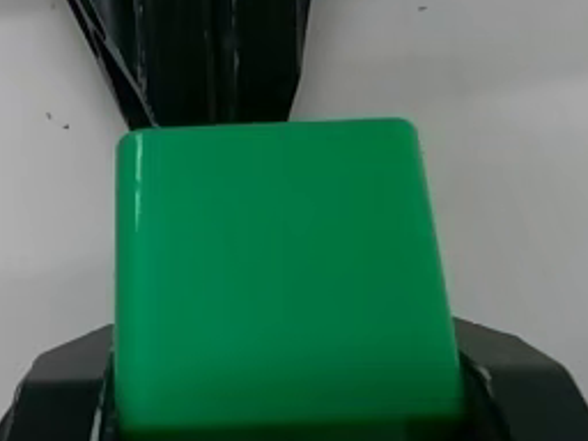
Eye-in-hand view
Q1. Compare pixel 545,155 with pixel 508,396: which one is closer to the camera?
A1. Between pixel 508,396 and pixel 545,155, the nearer to the camera turns out to be pixel 508,396.

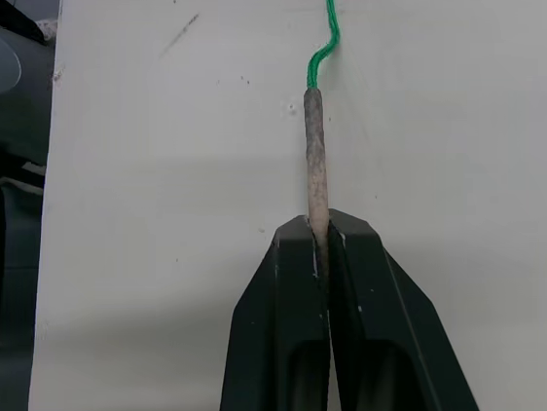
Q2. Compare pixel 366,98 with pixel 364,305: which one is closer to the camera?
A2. Between pixel 364,305 and pixel 366,98, the nearer to the camera turns out to be pixel 364,305.

